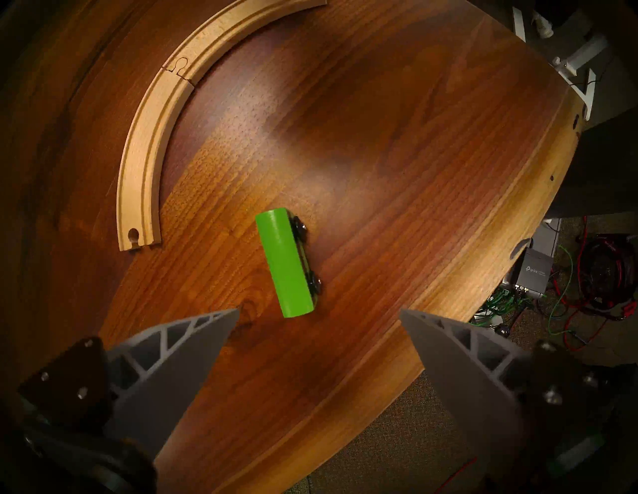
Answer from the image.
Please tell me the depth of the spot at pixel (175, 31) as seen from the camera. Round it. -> Approx. 0.19 meters.
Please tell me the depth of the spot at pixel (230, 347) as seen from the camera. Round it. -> Approx. 0.20 meters.
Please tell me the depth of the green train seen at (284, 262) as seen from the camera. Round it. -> Approx. 0.15 meters.
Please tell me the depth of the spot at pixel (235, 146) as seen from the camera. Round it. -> Approx. 0.19 meters.
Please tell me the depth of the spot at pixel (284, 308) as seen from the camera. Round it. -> Approx. 0.16 meters.
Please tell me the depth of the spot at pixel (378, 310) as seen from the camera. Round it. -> Approx. 0.19 meters.
